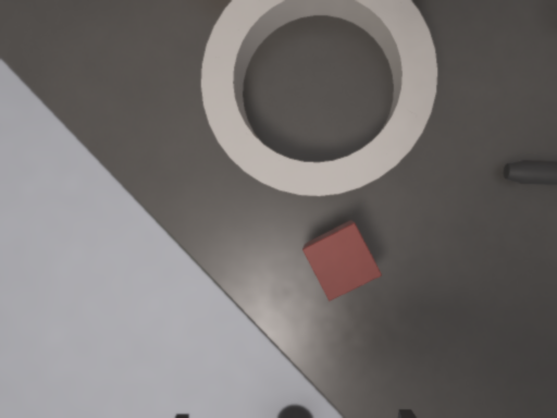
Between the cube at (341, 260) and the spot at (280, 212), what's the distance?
4.5 centimeters
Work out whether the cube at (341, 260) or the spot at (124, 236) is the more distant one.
The spot at (124, 236)
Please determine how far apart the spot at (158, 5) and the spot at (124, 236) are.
88.8 centimeters
